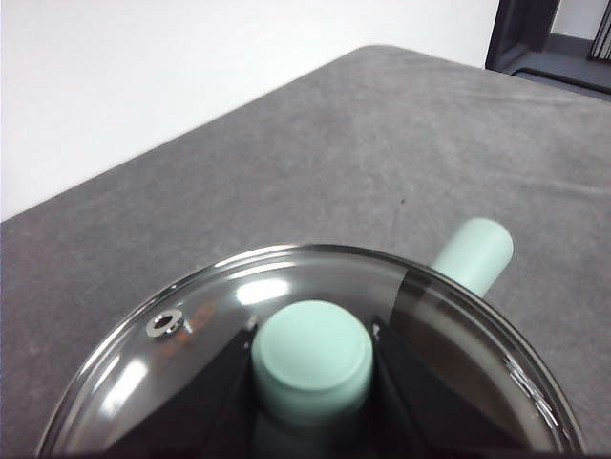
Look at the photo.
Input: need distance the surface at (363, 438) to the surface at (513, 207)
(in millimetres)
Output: Somewhere around 391 millimetres.
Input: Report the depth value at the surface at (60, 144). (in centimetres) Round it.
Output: Around 44 centimetres.
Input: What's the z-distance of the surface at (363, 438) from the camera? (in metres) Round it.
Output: The depth is 0.10 metres.
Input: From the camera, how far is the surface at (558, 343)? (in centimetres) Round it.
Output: Estimated at 32 centimetres.
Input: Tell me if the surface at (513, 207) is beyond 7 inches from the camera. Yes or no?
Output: Yes
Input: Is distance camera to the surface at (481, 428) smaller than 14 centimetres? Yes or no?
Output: Yes
